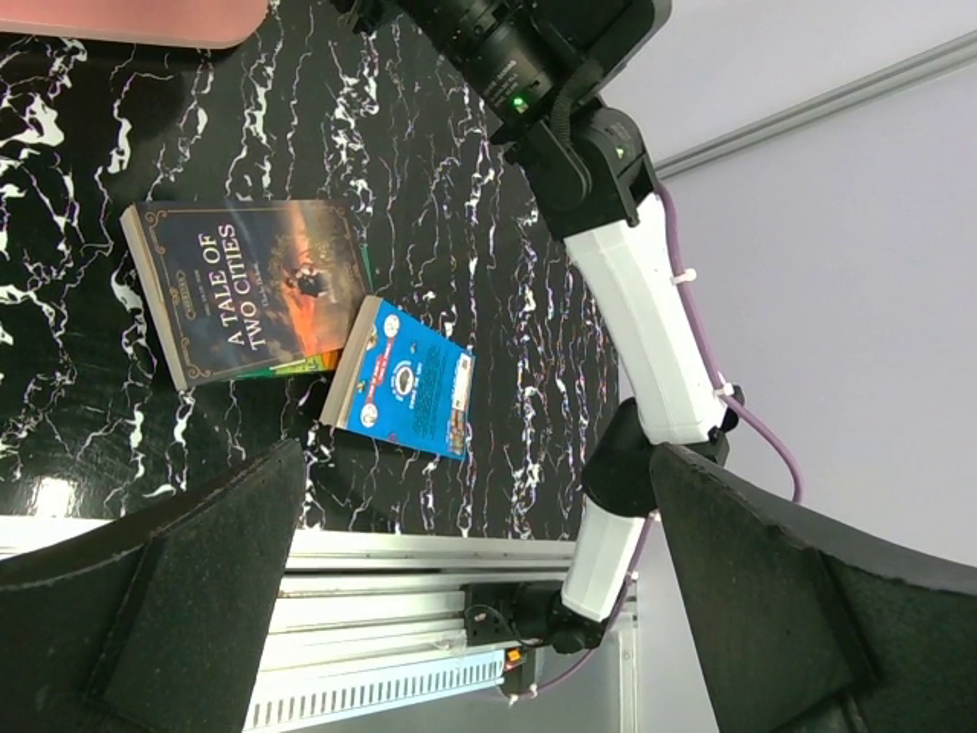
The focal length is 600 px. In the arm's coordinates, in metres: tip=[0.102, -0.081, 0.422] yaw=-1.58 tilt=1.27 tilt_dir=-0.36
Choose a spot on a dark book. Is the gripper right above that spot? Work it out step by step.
Dark book: at (255, 286)
Where the gripper would land: (48, 489)
Error right in the picture ~ 0.113 m
Error up in the picture ~ 0.179 m
Picture right, in the arm's axes = (cos(yaw), sin(yaw)) = (cos(-1.58), sin(-1.58)) = (-0.009, -1.000)
Picture up, in the arm's axes = (-sin(yaw), cos(yaw)) = (1.000, -0.009)
Move = error right * picture right + error up * picture up = 0.113 * (-0.009, -1.000) + 0.179 * (1.000, -0.009) = (0.178, -0.115) m
New position = tip + move = (0.102, -0.081) + (0.178, -0.115) = (0.280, -0.196) m
Distance to move = sqrt(0.178**2 + (-0.115)**2) = 0.212 m
Lined up (within 0.02 m)? 0.212 >= 0.02, so no
